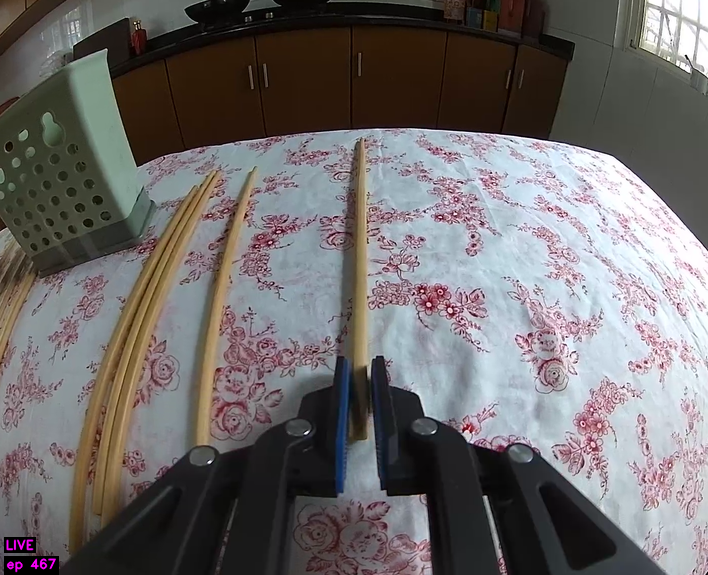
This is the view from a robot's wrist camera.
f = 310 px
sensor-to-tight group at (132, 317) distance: 145 millimeters.
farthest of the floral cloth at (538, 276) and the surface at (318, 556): The floral cloth at (538, 276).
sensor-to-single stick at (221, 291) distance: 155 millimeters.
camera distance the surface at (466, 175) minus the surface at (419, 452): 176 millimeters.
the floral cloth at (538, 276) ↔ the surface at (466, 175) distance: 123 millimeters.
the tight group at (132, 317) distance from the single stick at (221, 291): 59 millimeters.
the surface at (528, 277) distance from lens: 168 millimeters.
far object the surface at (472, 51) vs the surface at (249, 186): The surface at (472, 51).
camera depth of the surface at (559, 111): 1252 millimeters.
